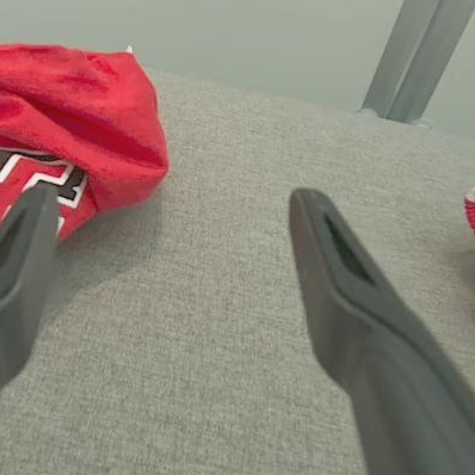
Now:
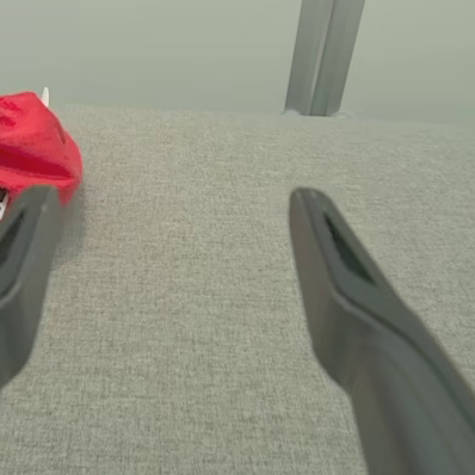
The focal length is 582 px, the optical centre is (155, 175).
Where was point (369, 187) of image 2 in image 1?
out of view
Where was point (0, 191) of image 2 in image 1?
[79, 173]
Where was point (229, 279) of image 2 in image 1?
hidden
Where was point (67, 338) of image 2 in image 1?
[133, 367]
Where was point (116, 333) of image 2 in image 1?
[193, 371]
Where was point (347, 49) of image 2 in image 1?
[448, 53]
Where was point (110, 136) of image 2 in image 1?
[193, 114]
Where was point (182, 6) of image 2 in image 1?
out of view
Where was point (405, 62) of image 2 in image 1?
out of view
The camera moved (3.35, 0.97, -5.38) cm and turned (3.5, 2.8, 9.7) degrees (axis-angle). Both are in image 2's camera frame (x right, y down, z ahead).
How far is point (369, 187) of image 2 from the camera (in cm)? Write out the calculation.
In image 1: out of view, so can't triangulate
Depth ≈ 36.4 cm
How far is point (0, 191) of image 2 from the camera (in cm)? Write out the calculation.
In image 1: (79, 173)
Lens distortion: small
With the camera's turn undone = (79, 173) rotated by (-3.5, -2.8, -9.7) degrees = (54, 224)
Disparity in x = 54 − 0 = 54 px
Pixels from centre = 54 − 155 = -101 px
Depth = (focal length × move right − pixels from centre × move ahead) / disparity = (582 × 3.35 − (-101) × (-5.38)) / 54 = (1949.7 − 543.38) / 54 = 1406.32 / 54 = 26.0 cm
